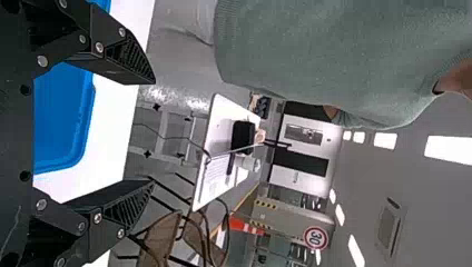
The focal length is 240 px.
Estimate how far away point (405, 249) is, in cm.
311.1
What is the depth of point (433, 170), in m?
2.95
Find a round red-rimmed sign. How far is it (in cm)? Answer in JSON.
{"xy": [315, 236], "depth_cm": 453.0}
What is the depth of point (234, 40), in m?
0.71
